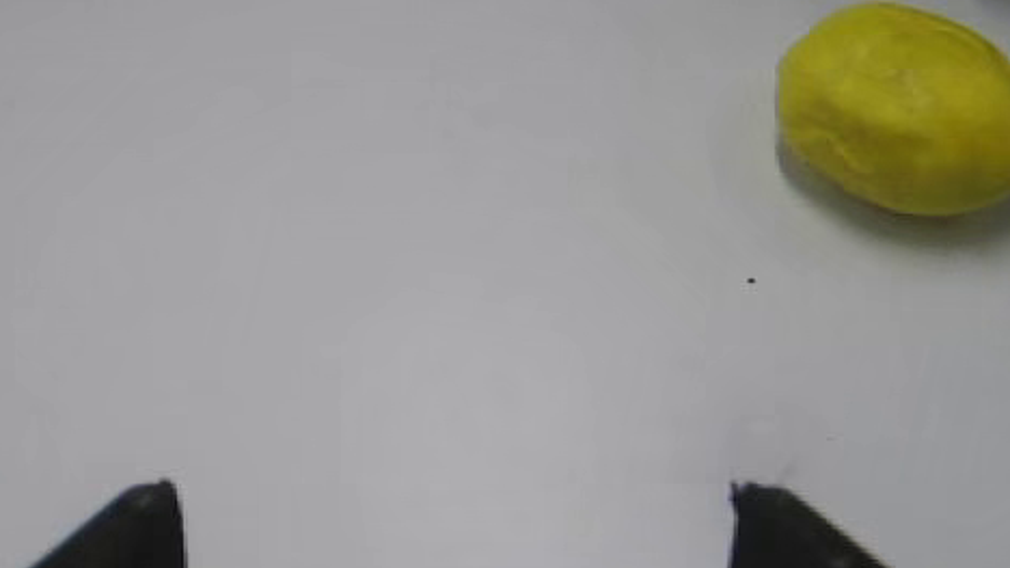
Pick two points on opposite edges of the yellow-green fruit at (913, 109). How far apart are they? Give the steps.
Physical span ≈ 6.4 cm
Endpoints: (871, 205), (953, 22)
Span in pixels = √((953 - 871)² + (205 - 22)²) = 201 px
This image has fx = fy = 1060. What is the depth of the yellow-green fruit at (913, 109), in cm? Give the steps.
Depth = focal length × physical span / span in pixels = 1060 × 6.4 / 201 = 33.8 cm
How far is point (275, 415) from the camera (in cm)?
36.2
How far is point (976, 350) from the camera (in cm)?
34.6
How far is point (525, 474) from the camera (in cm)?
34.3
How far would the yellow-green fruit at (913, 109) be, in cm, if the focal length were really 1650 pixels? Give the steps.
Depth = focal length × physical span / span in pixels = 1650 × 6.4 / 201 = 52.5 cm
